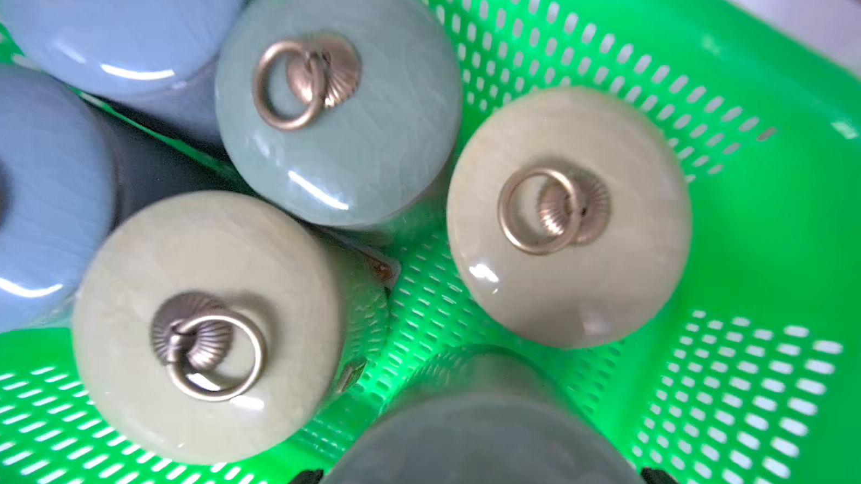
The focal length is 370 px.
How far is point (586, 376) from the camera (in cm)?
20.5
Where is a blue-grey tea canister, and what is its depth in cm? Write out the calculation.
Pixel: (344, 154)
Opposite edges: (216, 78), (460, 120)
Size in pixels = sqrt((460 - 216)^2 + (120 - 78)^2) = 248 px
Real size: about 7.7 cm
Depth = focal length * real size / size in pixels = 370 * 7.7 / 248 = 11.5 cm
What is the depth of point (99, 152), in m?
0.115
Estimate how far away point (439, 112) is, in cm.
11.3
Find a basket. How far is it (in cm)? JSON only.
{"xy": [758, 393], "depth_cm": 14.5}
